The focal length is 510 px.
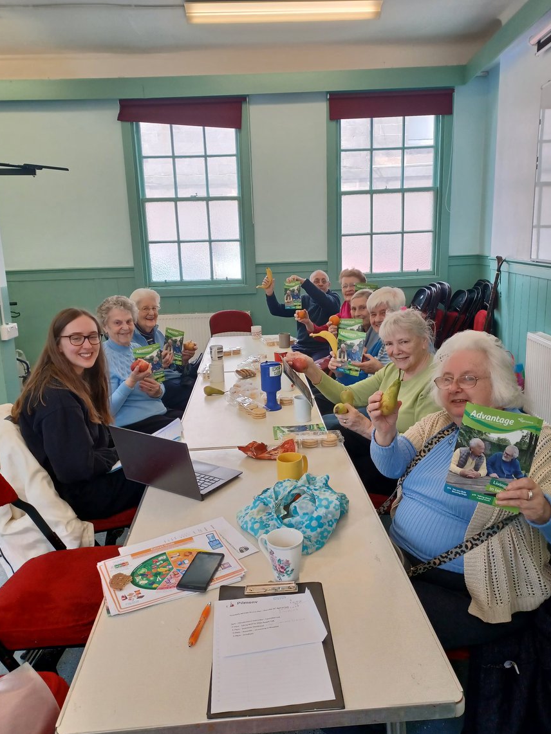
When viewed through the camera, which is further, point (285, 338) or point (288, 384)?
point (285, 338)

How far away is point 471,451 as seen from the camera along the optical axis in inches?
49.4

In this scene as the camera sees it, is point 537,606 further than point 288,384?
No

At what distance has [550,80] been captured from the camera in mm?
4075

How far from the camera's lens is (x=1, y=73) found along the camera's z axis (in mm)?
5573

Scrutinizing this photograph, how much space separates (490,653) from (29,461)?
60.7 inches

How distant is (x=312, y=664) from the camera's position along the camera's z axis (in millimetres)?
975

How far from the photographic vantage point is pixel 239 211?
6090 millimetres

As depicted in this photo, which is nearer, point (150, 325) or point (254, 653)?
point (254, 653)

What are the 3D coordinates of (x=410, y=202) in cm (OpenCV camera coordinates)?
(161, -196, 612)

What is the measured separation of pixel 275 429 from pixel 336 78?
483 cm

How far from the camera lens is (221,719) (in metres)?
0.87

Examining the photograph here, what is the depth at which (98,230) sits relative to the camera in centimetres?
601

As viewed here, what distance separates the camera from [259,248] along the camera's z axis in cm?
608

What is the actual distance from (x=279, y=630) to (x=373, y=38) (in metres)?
5.98

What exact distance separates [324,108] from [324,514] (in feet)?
18.0

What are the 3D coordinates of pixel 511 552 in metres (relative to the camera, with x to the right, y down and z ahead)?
(0.64, 0.51, 1.40)

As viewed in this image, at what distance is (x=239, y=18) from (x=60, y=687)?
16.3 feet

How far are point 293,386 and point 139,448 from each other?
1387mm

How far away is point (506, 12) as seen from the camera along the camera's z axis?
15.6ft

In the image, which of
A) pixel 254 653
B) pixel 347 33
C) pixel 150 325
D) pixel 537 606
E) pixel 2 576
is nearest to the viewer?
pixel 254 653

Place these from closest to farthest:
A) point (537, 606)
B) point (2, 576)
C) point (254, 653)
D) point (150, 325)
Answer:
point (254, 653), point (537, 606), point (2, 576), point (150, 325)

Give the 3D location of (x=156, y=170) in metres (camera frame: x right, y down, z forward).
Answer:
(-1.39, -2.31, 6.02)
